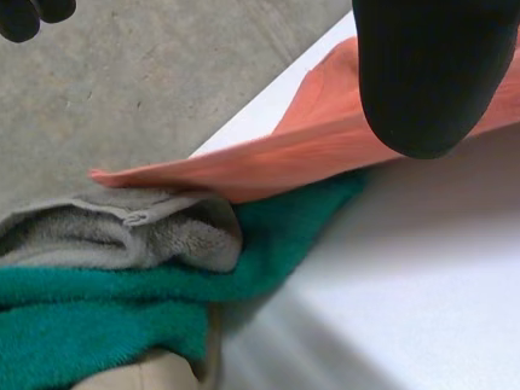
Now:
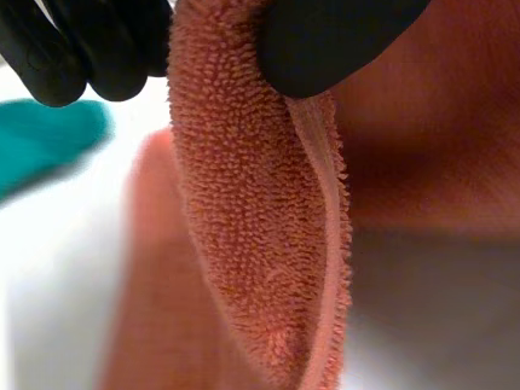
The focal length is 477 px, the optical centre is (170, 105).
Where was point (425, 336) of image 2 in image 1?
out of view
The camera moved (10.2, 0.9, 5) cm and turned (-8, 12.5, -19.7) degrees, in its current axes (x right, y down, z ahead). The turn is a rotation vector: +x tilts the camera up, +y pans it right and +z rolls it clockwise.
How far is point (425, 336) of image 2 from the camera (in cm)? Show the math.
Match in image 1: out of view, so can't triangulate
Estimated depth ≈ 16.1 cm
